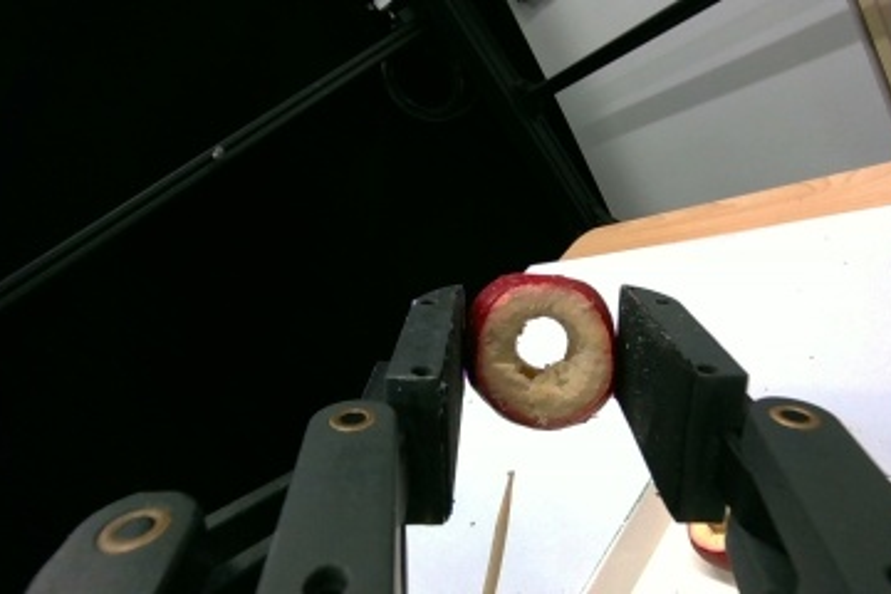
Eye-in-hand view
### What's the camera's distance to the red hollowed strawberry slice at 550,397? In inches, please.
The camera is 3.2 in from the red hollowed strawberry slice at 550,397.

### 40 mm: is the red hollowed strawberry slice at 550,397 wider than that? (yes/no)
No.

